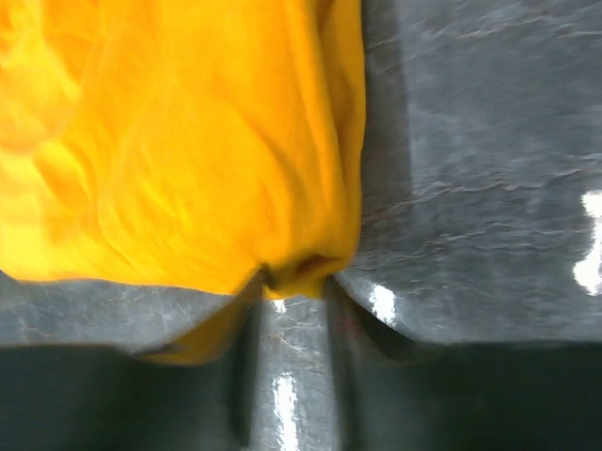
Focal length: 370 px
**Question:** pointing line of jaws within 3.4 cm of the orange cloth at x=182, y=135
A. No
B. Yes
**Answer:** A

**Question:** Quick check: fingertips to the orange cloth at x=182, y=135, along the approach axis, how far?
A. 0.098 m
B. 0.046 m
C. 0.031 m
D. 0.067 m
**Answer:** B

